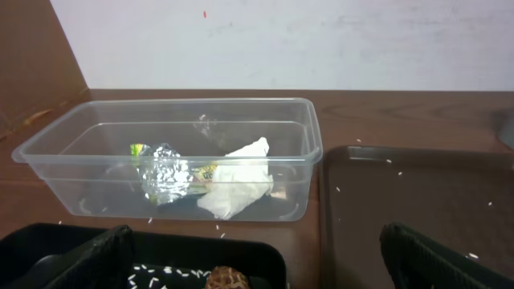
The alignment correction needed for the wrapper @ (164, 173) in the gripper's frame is 9.4 centimeters left and 6.8 centimeters down.
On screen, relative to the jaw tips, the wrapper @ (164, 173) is higher.
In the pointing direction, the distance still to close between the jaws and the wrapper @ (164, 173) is 15.0 centimeters.
